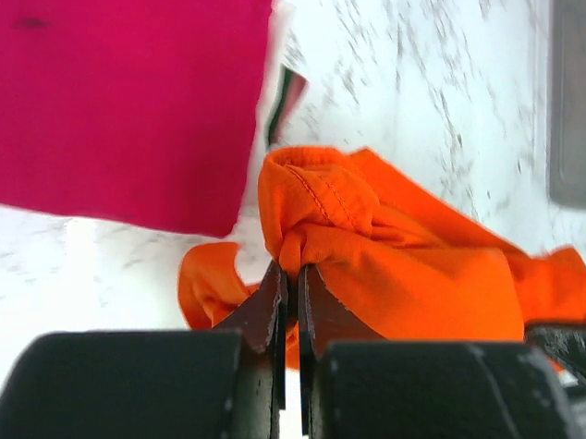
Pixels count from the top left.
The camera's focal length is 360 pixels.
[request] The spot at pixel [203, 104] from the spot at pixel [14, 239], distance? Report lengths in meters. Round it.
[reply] Straight line: 0.20 meters.
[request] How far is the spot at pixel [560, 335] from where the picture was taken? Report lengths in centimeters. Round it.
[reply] Approximately 20 centimeters.
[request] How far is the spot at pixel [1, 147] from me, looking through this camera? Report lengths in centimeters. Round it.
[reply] 24 centimeters.
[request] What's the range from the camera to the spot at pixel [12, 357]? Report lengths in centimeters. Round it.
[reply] 31 centimeters.
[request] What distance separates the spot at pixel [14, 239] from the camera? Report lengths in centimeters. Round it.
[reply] 31 centimeters, roughly.
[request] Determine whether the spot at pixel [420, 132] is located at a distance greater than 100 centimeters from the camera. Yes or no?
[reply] No.
